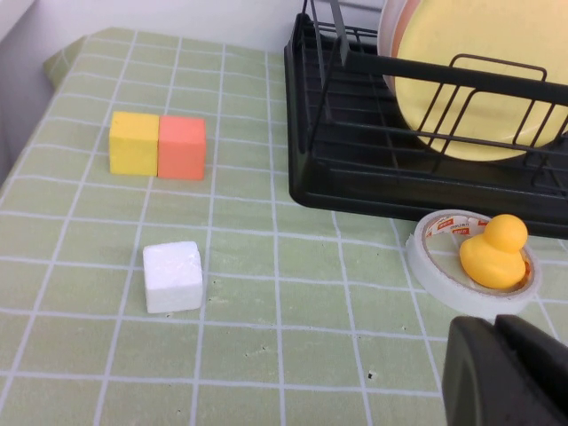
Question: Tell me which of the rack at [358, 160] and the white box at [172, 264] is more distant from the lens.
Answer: the rack

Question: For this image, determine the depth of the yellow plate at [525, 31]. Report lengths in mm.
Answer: 451 millimetres

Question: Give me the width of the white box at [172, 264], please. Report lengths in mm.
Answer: 33 millimetres

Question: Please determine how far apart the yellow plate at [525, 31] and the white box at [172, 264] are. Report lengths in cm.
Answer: 35.0 centimetres

